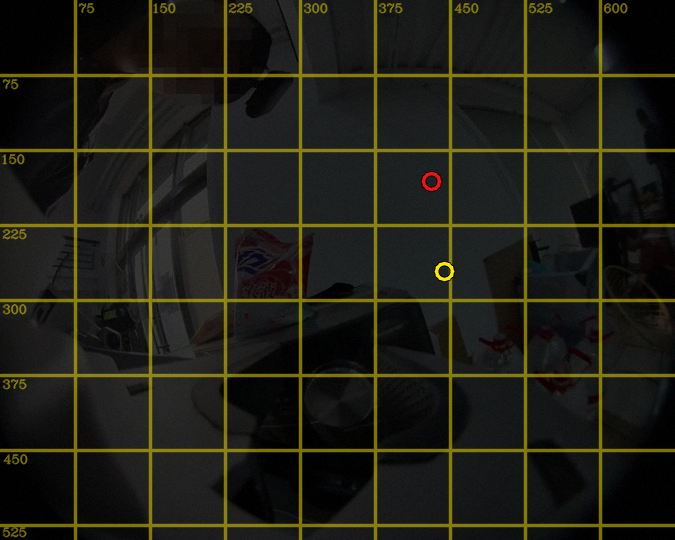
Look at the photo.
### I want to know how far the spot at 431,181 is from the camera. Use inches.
33.7 in

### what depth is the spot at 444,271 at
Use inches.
32.5 in

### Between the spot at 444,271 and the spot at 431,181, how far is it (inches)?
23.1 in

